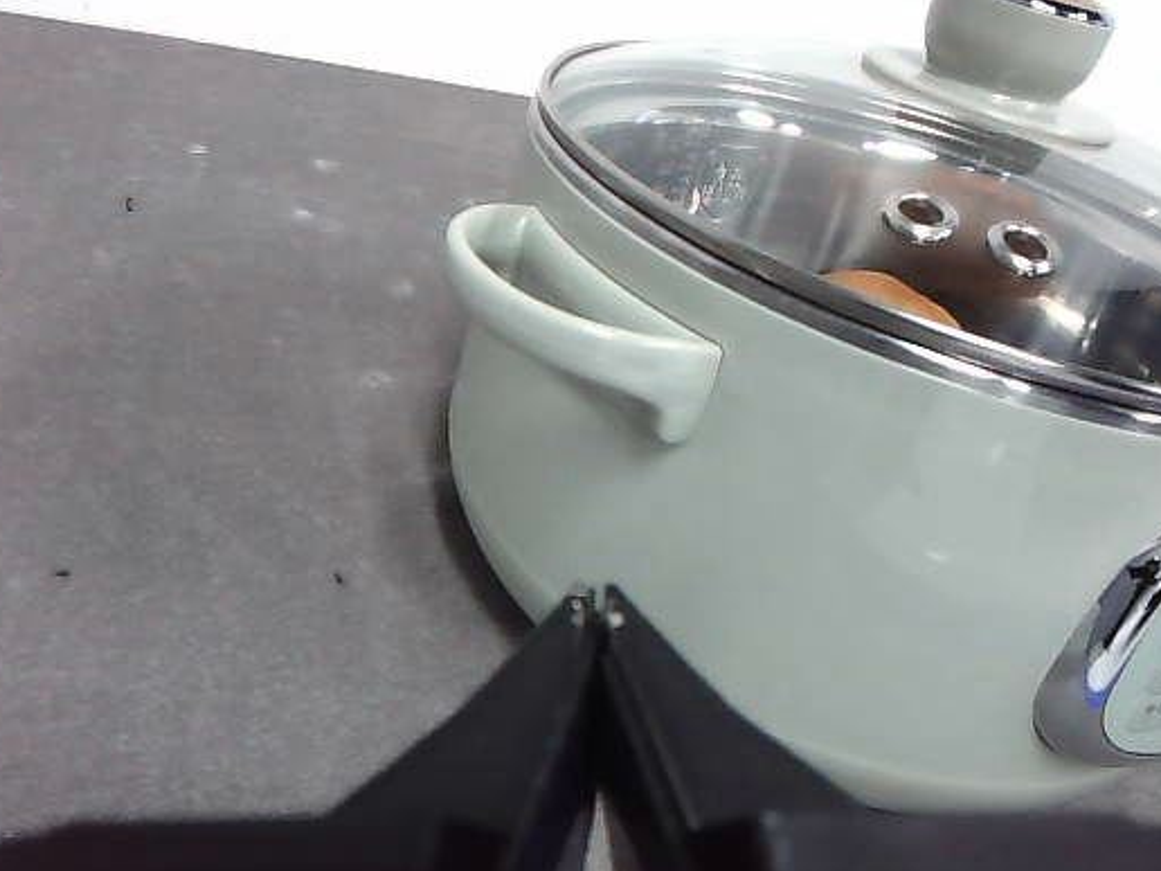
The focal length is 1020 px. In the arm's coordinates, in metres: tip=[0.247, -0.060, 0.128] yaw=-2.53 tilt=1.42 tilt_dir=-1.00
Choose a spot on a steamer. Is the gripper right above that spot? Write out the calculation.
Steamer: pixel (802, 548)
Going straight down, the gripper lands: below the image
Offset right in the image ≈ 0.057 m
Offset up in the image ≈ 0.081 m
Image right, in the arm's axes = (cos(yaw), sin(yaw)) = (cos(-2.53), sin(-2.53)) = (-0.819, -0.574)
Image up, in the arm's axes = (-sin(yaw), cos(yaw)) = (0.574, -0.819)
Move = offset right × image right + offset up × image up = 0.057 × (-0.819, -0.574) + 0.081 × (0.574, -0.819) = (0.000, -0.099) m
New position = tip + move = (0.247, -0.060) + (0.000, -0.099) = (0.247, -0.159) m
Distance to move = √(0.000² + (-0.099)²) = 0.099 m
Lined up (within 0.02 m)? 0.099 ≥ 0.02, so no
